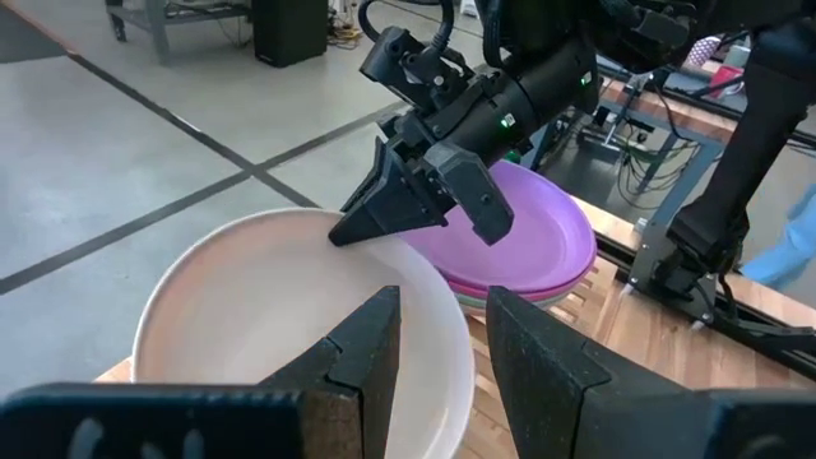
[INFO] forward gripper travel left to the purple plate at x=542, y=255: 24.0 centimeters
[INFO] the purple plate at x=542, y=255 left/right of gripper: right
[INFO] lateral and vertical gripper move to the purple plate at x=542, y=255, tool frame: 10.5 centimeters to the right, 8.8 centimeters down
